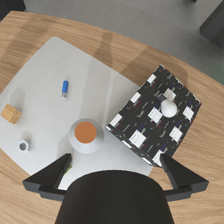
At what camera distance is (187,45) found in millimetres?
1368

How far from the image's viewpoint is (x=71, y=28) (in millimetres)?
452

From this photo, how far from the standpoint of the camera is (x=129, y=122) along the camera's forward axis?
12.34 inches

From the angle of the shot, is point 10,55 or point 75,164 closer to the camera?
point 75,164

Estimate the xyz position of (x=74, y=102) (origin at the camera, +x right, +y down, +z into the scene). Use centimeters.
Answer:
(-10.3, -2.7, 39.2)

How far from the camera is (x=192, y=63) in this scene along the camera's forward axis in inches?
51.55

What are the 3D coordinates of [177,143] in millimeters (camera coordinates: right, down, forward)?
(153, 75, 318)

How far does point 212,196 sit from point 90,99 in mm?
540

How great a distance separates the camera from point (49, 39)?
1.405ft

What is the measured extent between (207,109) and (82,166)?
46.2 centimetres

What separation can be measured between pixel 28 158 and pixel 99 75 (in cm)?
30.9

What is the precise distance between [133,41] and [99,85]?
0.217 m

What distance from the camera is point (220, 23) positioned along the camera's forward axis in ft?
3.877

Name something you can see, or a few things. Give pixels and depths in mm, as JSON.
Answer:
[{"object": "block", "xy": [10, 114], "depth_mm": 319}, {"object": "battery", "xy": [64, 90], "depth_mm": 381}, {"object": "nut", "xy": [20, 147], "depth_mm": 329}, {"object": "bulb", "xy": [167, 107], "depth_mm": 300}, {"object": "box", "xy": [150, 119], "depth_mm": 322}, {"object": "bottle", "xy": [86, 136], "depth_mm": 194}]

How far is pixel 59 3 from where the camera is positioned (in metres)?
1.262

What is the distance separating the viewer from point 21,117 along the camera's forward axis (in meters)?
0.357

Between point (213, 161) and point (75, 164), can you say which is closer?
point (75, 164)
